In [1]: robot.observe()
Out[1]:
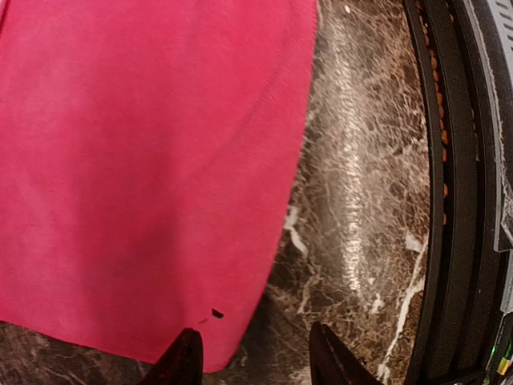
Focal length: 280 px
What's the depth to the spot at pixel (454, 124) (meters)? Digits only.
0.133
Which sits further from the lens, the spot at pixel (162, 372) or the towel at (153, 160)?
towel at (153, 160)
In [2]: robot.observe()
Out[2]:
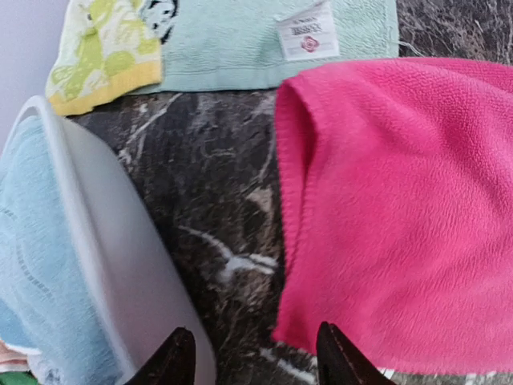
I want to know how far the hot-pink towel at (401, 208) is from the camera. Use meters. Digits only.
0.105
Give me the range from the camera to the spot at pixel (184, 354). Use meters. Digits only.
0.079
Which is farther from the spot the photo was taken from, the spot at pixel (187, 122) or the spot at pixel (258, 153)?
spot at pixel (187, 122)
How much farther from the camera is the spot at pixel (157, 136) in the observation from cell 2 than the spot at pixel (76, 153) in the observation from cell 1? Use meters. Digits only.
0.044
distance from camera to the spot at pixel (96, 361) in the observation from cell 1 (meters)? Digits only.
0.152
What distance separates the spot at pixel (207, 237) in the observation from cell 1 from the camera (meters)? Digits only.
0.143
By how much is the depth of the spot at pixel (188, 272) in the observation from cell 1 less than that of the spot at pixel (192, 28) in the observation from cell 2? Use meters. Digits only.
0.029
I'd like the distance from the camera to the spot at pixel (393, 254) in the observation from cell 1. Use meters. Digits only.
0.138
